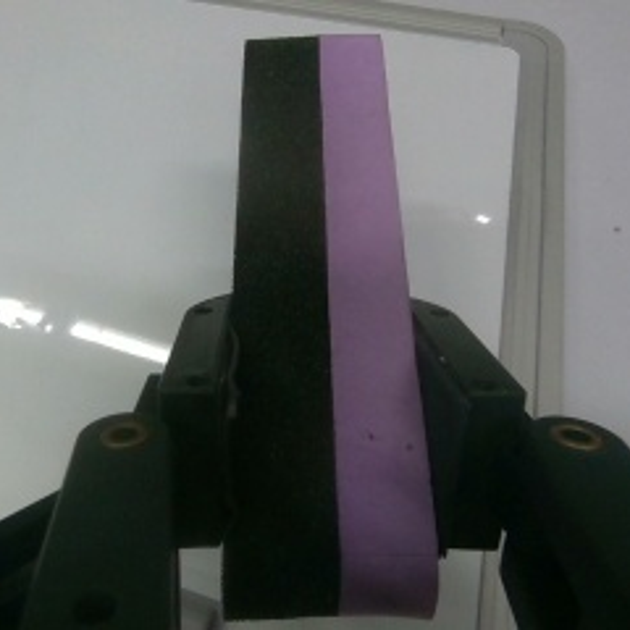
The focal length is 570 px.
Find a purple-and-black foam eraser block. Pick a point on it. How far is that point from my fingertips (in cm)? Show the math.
Where the fingertips would meet: at (304, 347), depth: about 11.2 cm
Purple-and-black foam eraser block: at (332, 536), depth: about 7.7 cm
Forward = object depth - fingertip depth = 7.7 - 11.2 = -3.5 cm
Right of the fingertips: about 0.1 cm
Down from the fingertips: about 2.4 cm
Distance = sqrt(forward^2 + right^2 + down^2) = sqrt((-3.5)^2 + 0.1^2 + 2.4^2) = 4.2 cm
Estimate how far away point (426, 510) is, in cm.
7.8
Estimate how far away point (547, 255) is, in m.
0.19
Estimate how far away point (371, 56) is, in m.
0.13
